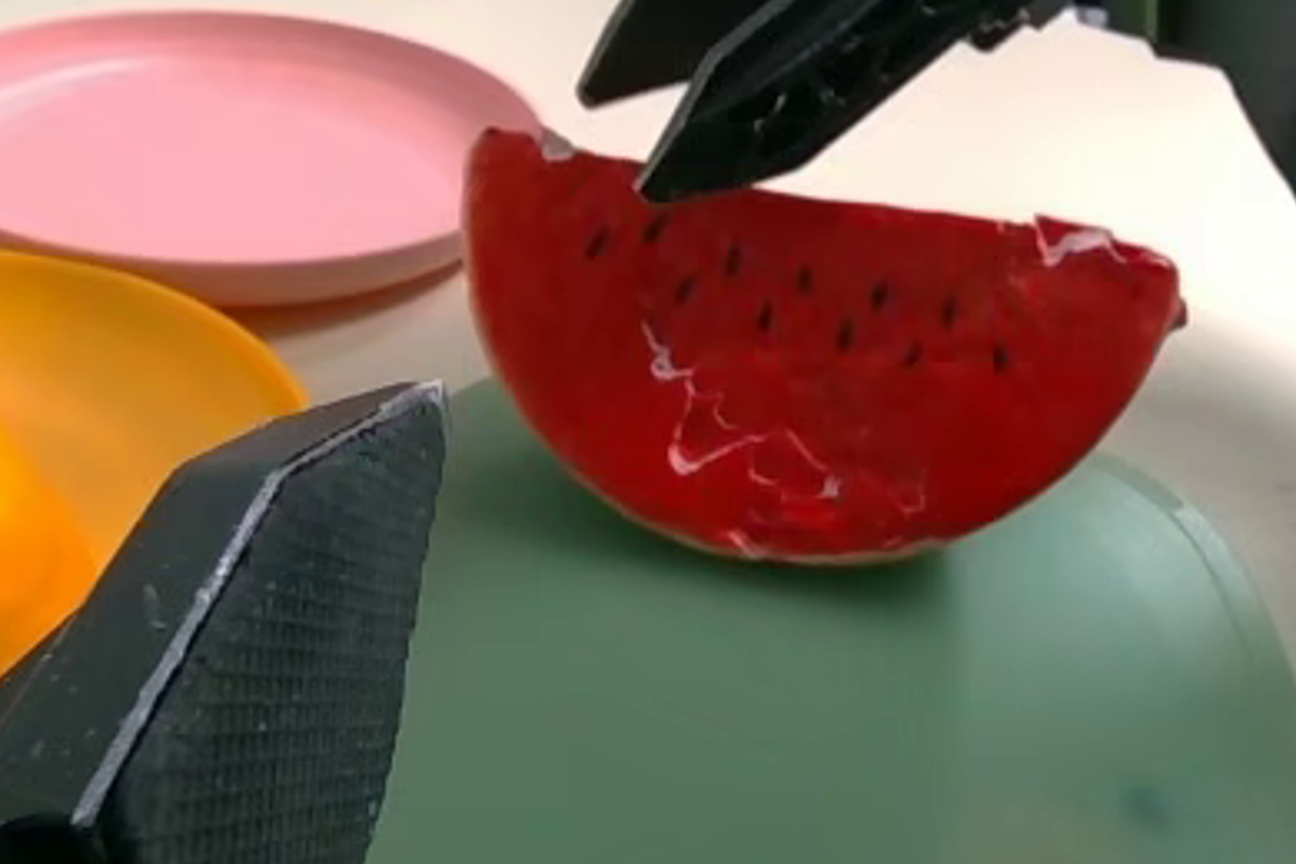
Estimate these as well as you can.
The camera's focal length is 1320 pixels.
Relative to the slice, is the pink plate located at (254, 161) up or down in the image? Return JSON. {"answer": "up"}
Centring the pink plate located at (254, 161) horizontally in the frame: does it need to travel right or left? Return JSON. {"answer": "right"}
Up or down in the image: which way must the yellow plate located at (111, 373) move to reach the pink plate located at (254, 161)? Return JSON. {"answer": "up"}
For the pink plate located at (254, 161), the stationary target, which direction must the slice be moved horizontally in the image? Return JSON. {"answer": "left"}
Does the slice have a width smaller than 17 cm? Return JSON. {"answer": true}
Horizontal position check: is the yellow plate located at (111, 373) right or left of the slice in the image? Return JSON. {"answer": "left"}
